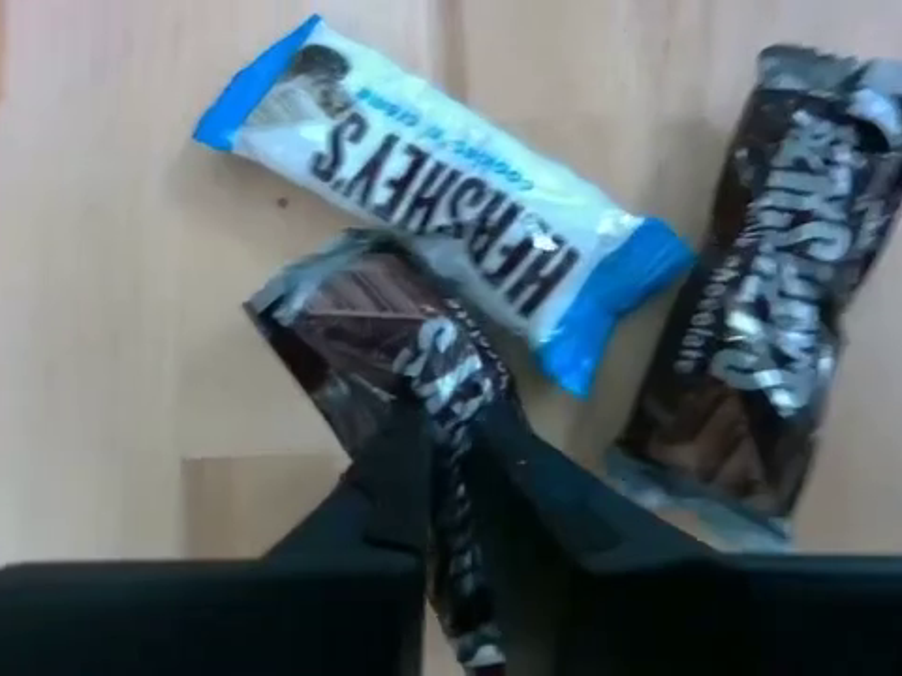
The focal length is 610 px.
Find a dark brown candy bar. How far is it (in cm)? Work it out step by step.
Pixel: (777, 241)
Endpoints: (693, 507), (861, 63)
Apparent span = sqrt((861 - 693)^2 + (507 - 63)^2) = 475 px
True span ≈ 6.6 cm
Depth = focal length * true span / apparent span = 610 * 6.6 / 475 = 8.5 cm
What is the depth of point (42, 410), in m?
0.107
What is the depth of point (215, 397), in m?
0.103
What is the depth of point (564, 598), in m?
0.061
